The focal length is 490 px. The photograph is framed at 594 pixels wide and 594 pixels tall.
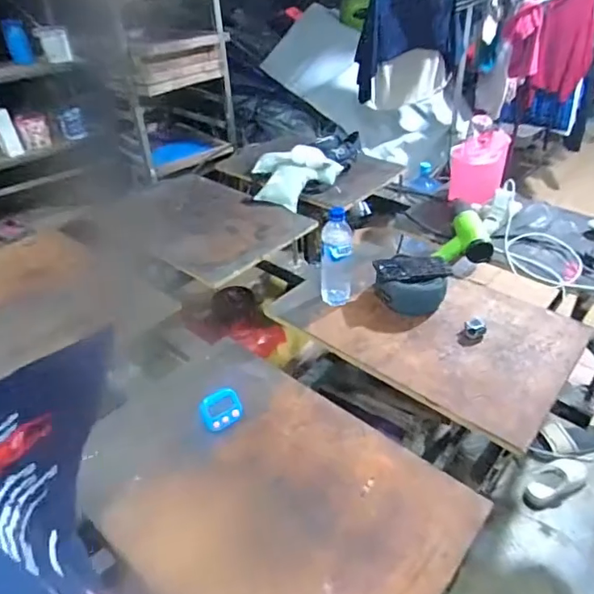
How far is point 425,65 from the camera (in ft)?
7.883

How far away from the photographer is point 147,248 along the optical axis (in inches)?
56.08

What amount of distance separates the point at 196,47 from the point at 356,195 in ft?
3.972

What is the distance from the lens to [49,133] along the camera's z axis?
249.5 cm

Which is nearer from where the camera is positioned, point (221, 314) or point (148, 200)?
point (148, 200)

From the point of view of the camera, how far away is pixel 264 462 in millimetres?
789

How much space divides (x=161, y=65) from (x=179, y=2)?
27.9 cm

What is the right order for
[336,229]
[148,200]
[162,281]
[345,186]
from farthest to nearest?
[345,186] > [148,200] > [162,281] > [336,229]

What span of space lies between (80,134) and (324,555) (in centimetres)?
254.0

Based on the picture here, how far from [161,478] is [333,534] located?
0.295 meters

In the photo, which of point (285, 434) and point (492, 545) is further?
point (492, 545)

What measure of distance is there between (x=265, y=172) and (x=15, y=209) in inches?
58.36

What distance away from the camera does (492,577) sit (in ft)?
5.038

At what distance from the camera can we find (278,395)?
0.910 meters

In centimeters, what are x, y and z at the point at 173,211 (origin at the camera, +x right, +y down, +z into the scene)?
(-39.6, -27.6, 158.4)

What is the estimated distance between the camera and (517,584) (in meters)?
1.498

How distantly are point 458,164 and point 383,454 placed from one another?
1086 millimetres

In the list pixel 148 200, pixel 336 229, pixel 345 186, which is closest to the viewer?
pixel 336 229

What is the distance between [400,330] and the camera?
3.535 ft

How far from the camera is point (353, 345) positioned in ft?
3.299

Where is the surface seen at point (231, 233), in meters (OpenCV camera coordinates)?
(-0.193, -0.187, 1.448)

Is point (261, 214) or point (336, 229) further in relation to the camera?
point (261, 214)

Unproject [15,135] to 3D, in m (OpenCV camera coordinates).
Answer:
(-1.332, -0.764, 2.363)
